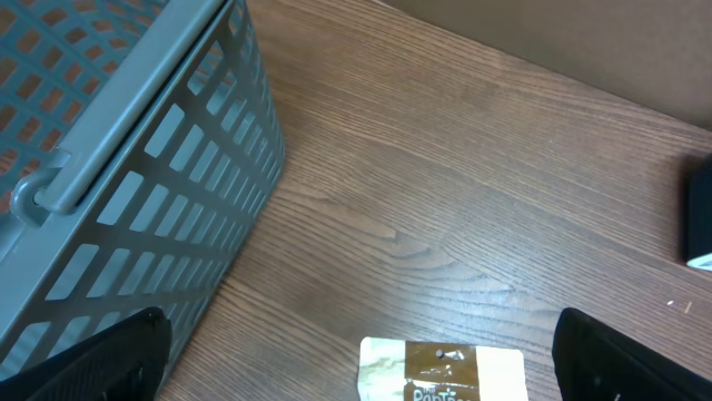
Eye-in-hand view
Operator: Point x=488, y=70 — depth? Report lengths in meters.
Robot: 0.431
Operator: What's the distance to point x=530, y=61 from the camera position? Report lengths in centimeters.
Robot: 43.3
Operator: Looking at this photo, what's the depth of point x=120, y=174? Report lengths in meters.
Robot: 0.136
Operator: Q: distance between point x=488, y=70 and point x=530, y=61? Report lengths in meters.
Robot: 0.052
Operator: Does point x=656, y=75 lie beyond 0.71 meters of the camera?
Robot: No.
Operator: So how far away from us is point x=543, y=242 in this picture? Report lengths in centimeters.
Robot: 37.8
